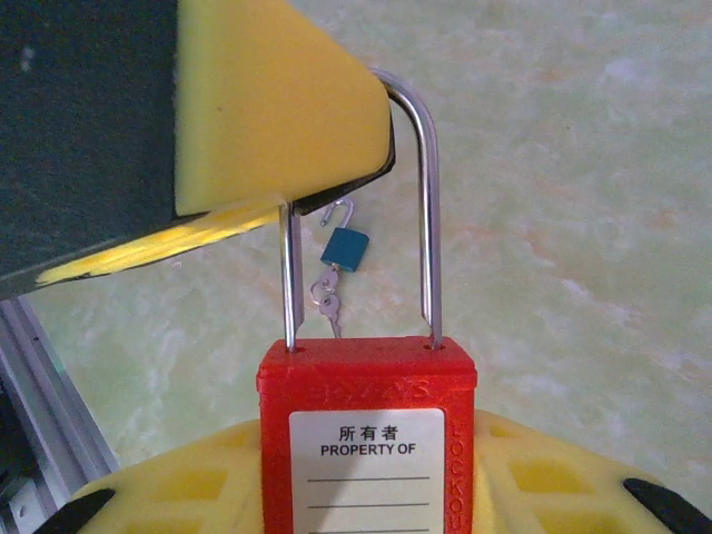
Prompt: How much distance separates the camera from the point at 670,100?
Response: 0.250 meters

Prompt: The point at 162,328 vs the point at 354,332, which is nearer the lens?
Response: the point at 354,332

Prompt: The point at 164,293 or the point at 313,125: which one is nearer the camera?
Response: the point at 313,125

